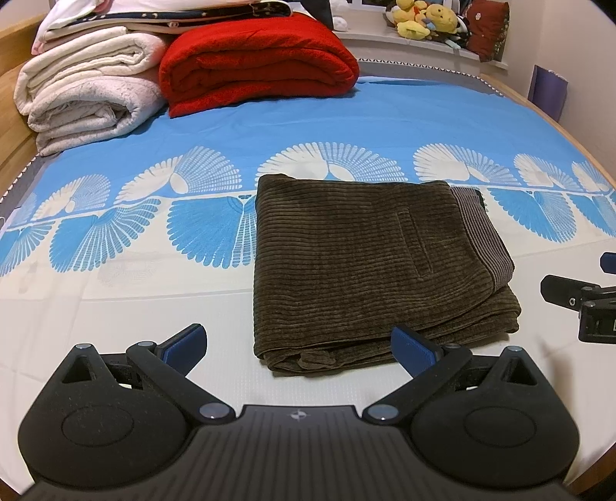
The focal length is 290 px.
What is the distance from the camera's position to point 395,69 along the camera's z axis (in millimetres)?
975

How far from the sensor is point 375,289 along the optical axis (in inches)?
11.61

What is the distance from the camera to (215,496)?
3.5 centimetres

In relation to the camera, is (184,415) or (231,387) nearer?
(184,415)

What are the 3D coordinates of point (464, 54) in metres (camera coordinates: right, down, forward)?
(0.812, -1.014, 0.979)

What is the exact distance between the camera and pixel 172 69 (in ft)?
1.940

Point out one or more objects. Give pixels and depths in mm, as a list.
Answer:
- sheet [134,292]: 355 mm

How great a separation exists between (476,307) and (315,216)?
0.225m

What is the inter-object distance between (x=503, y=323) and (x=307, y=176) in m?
0.393

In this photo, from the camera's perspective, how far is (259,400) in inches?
10.63

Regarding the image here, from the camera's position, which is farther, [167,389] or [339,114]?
[339,114]

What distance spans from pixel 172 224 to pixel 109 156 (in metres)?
0.428

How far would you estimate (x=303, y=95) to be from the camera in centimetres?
74.7

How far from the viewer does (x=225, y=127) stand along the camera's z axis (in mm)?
645

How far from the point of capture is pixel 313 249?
1.104 feet

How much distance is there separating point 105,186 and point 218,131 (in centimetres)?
30.5

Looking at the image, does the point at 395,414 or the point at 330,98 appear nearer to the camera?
the point at 395,414

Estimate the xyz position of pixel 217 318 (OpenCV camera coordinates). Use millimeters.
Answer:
(-102, 72, 332)
